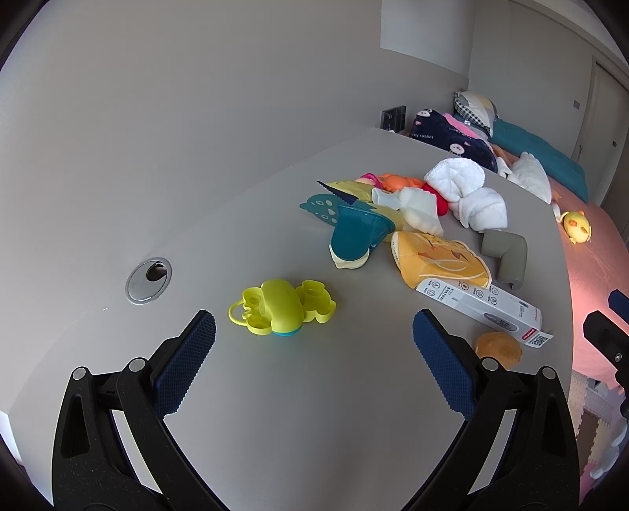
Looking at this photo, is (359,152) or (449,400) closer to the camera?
(449,400)

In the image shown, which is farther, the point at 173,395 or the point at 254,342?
the point at 254,342

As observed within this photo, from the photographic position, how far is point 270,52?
22.6 cm

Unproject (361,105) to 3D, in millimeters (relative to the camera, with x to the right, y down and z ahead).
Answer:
(98, -314, 451)

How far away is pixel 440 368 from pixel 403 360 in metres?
0.098

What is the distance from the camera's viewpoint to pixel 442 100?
3.405ft

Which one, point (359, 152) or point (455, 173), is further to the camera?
point (359, 152)

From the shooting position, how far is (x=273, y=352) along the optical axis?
171 millimetres

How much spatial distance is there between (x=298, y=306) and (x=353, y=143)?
1.266 feet

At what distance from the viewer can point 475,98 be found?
4.231ft

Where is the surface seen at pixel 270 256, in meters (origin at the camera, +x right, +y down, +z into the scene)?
(-0.045, 0.005, 0.238)

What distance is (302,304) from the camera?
184 mm

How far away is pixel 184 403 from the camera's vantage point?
0.443ft

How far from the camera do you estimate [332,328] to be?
186 mm

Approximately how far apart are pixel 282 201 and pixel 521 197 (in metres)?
0.452

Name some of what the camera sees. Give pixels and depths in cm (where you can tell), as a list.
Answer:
- metal cable grommet (148,280)
- yellow-green toy (281,307): 16.8 cm
- orange-yellow pouch (436,260): 17.5 cm

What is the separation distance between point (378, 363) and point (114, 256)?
10.95 inches

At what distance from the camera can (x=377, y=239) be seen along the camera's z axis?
0.203 metres
